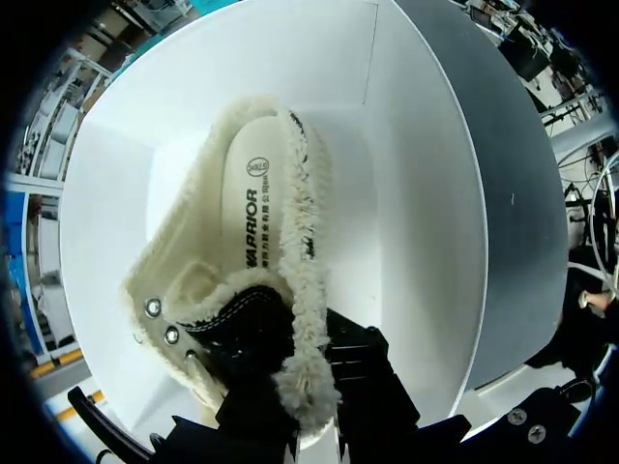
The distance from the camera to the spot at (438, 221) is 69 mm.
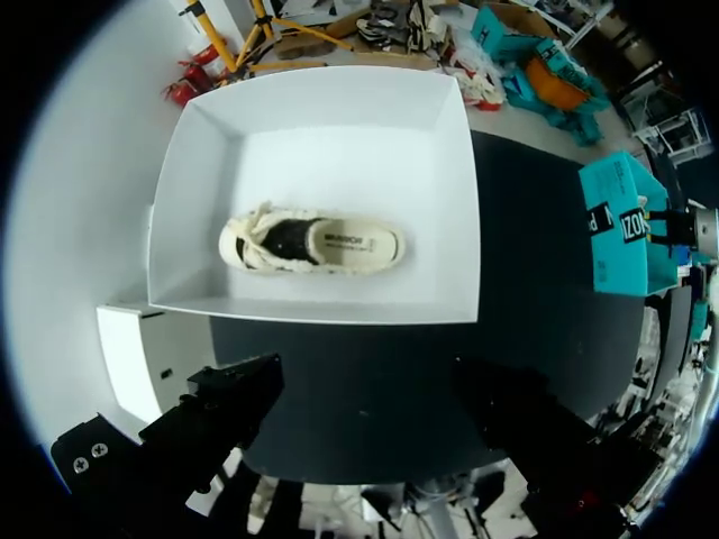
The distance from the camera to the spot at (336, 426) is 346 mm.
